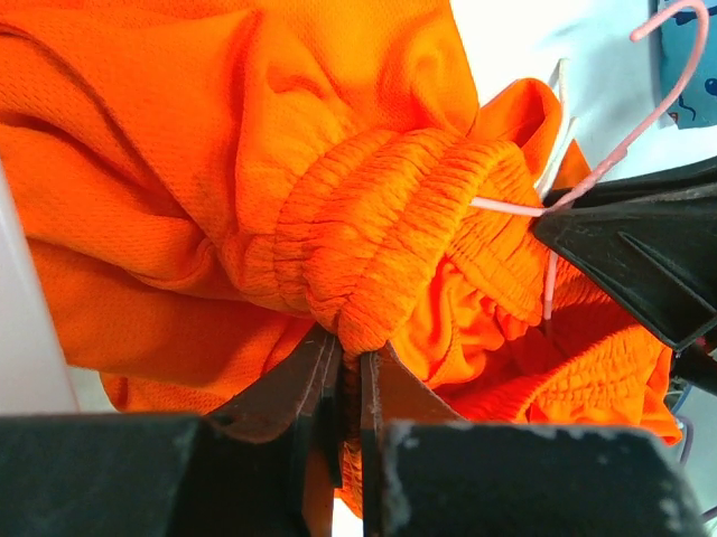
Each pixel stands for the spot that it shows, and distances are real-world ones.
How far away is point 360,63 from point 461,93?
0.052 metres

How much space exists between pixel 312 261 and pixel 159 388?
7.8 cm

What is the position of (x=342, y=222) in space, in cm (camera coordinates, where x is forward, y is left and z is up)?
(13.0, 0.4, 1.2)

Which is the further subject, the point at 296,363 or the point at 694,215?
the point at 694,215

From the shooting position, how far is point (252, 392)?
0.087 meters

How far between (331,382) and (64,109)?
0.336ft

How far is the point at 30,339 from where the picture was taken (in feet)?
0.406

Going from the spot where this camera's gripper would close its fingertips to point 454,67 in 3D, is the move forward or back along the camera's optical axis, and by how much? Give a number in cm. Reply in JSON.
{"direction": "forward", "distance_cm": 5.0}

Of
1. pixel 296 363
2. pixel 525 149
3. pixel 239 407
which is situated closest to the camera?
pixel 239 407

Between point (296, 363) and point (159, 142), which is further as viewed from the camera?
point (159, 142)

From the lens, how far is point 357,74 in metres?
0.176

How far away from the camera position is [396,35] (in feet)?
0.601

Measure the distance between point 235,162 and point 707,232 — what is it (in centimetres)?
18.2

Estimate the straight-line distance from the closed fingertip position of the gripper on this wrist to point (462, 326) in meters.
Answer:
0.087

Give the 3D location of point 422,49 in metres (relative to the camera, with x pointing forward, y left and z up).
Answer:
(0.185, -0.025, 0.083)

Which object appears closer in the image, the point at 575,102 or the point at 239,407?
the point at 239,407

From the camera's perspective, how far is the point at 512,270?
22.6 centimetres

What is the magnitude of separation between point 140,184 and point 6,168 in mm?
32

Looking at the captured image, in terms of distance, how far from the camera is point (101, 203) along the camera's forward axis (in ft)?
0.446

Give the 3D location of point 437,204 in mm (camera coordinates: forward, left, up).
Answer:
(137, -22, 18)

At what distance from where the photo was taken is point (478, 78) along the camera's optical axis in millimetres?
236

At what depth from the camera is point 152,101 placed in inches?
5.26

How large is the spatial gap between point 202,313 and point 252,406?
8.7 centimetres

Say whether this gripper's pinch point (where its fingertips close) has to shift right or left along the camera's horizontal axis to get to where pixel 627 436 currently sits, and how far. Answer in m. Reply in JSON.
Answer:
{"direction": "right", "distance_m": 0.019}

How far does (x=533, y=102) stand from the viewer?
238mm

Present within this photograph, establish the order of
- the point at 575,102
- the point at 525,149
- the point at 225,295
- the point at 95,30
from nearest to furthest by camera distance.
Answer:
1. the point at 95,30
2. the point at 225,295
3. the point at 525,149
4. the point at 575,102

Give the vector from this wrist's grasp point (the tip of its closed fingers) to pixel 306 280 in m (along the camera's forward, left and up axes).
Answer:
(-0.018, 0.013, 0.015)
